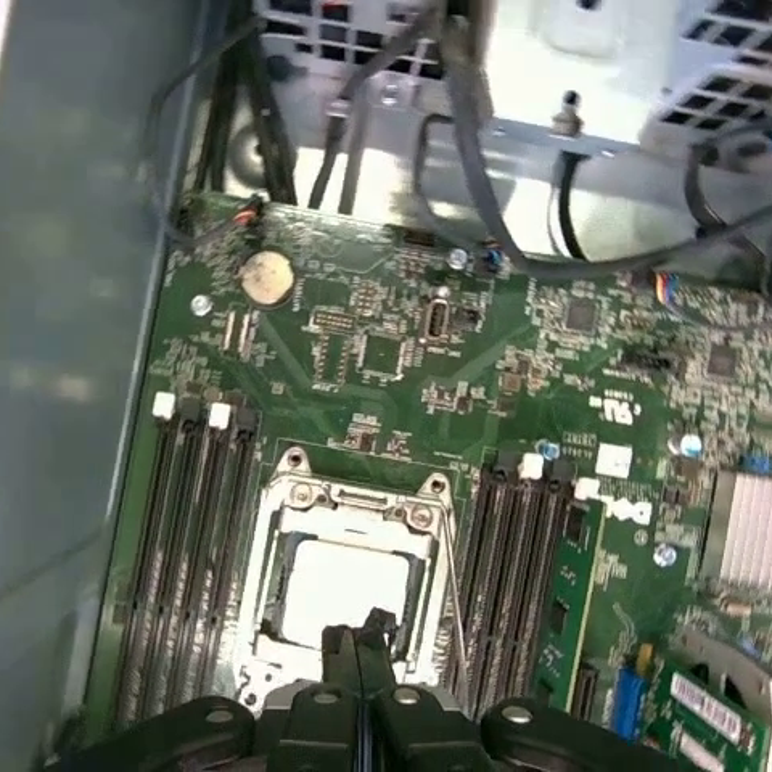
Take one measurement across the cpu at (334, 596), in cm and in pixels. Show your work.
Actual size ≈ 4.4 cm
Edges: (287, 588), (403, 609)
Size in the image = √((403 - 287)² + (609 - 588)²) = 118 px
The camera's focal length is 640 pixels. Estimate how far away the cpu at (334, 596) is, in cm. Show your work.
Depth = focal length · actual size / size in the image = 640 · 4.4 / 118 = 23.9 cm
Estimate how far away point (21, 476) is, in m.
0.161
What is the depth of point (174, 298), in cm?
24.9
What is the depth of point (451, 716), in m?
0.105
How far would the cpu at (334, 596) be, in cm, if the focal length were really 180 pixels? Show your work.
Depth = focal length · actual size / size in the image = 180 · 4.4 / 118 = 6.7 cm
